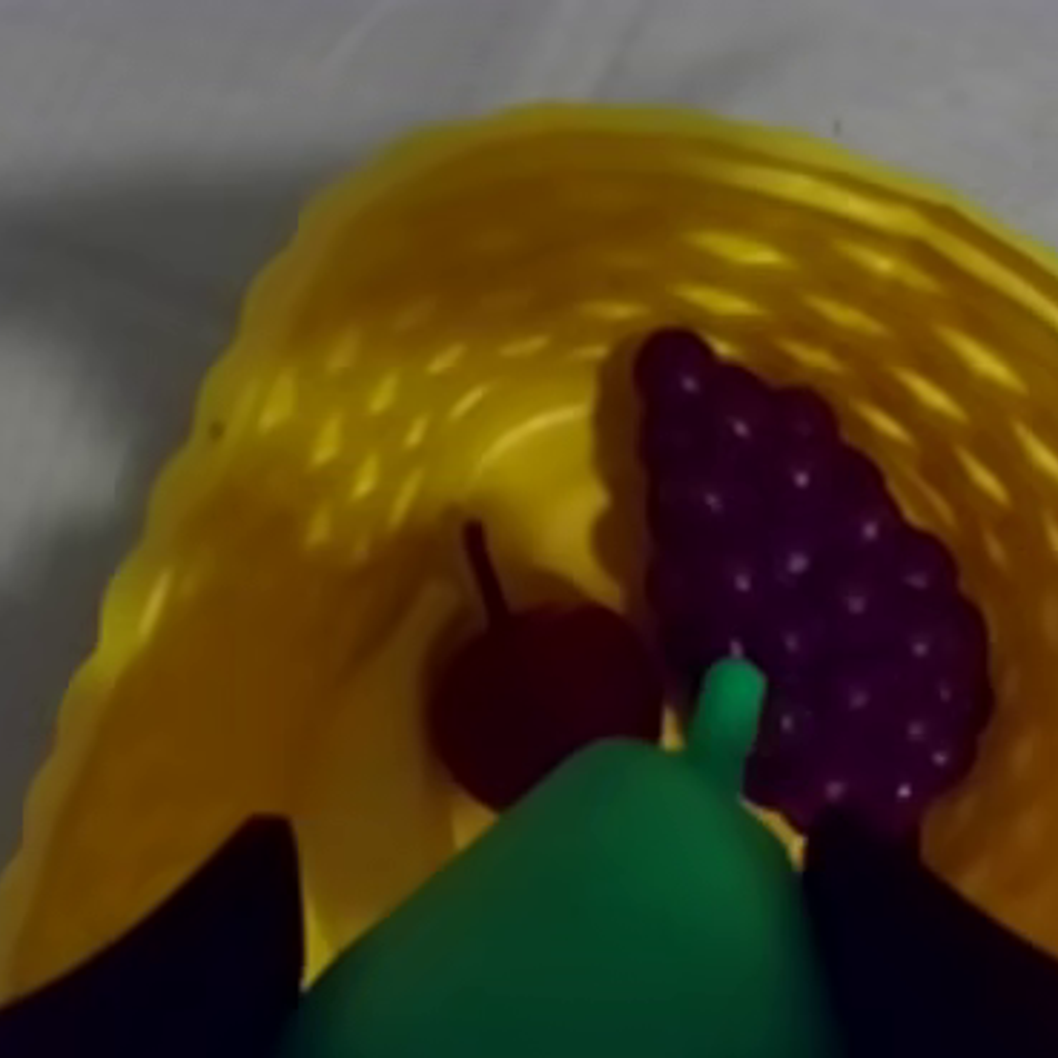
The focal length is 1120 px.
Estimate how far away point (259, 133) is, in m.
0.294
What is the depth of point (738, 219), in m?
0.204
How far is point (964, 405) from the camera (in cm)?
21.8
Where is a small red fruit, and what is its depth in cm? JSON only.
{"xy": [543, 703], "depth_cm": 24.0}
